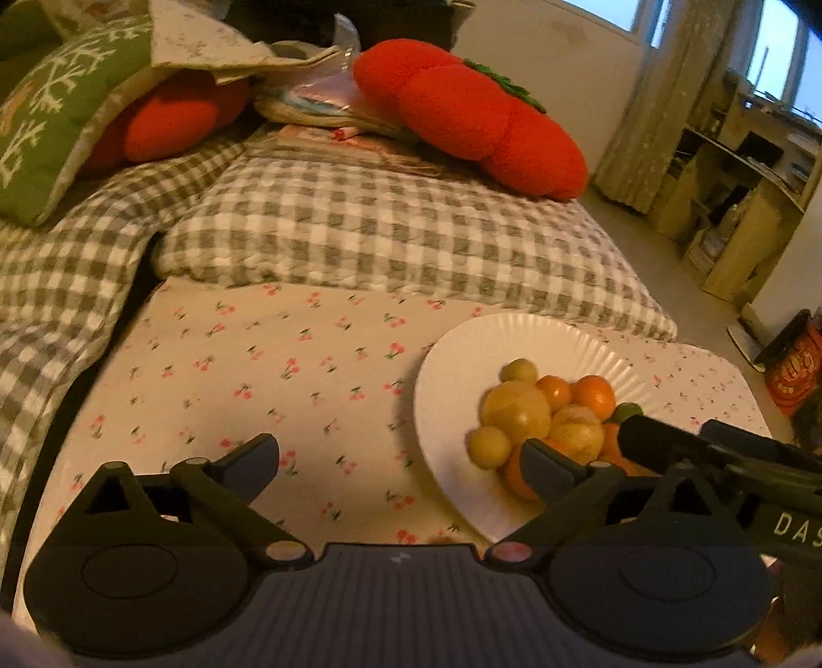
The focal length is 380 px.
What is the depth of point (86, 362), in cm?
21.1
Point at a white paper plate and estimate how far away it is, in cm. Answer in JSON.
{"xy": [461, 367], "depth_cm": 27.0}
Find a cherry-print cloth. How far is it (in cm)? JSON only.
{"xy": [318, 367], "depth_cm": 28.7}
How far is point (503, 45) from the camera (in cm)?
149.6
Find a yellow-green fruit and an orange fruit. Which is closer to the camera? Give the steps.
Yellow-green fruit: at (489, 446), depth ≈ 22.1 cm
Orange fruit: at (592, 393), depth ≈ 25.6 cm
Comparison: 22.1 < 25.6
Closer to the camera: yellow-green fruit
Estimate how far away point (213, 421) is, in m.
0.240
